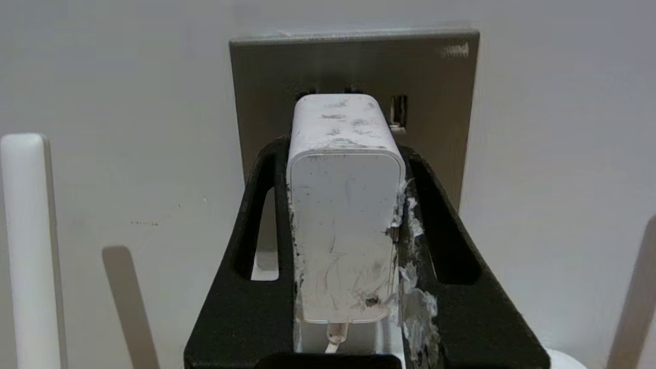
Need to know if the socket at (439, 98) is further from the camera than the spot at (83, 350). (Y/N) N
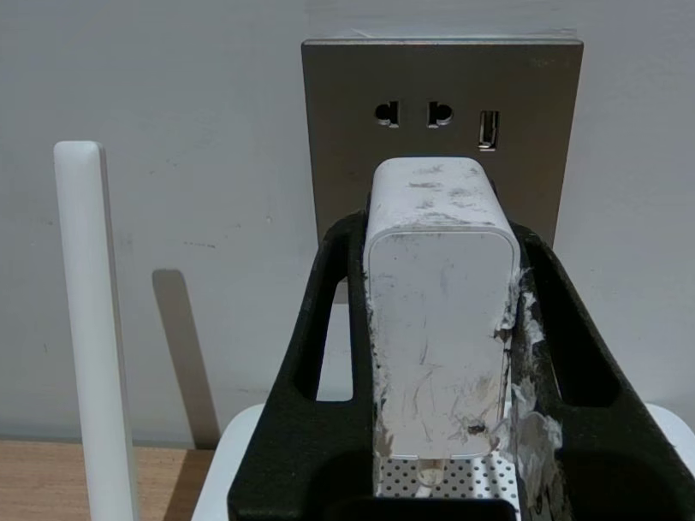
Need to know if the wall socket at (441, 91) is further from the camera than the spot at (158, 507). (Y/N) N
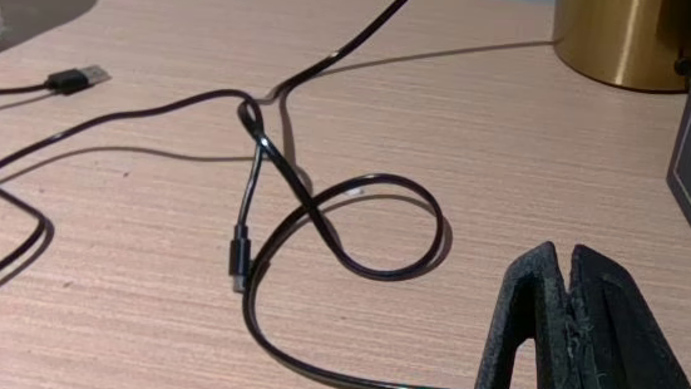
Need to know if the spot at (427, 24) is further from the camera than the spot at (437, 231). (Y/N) Y
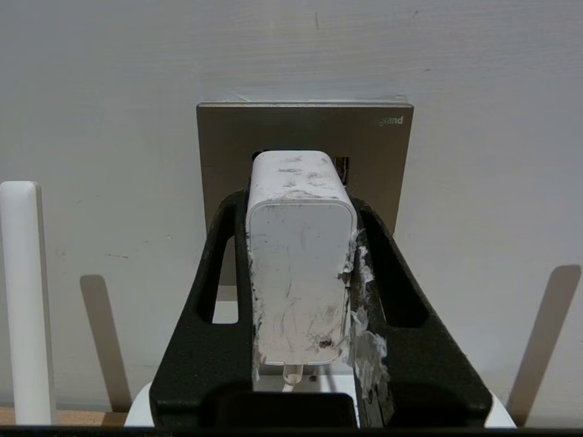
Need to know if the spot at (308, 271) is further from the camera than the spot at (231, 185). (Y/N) N
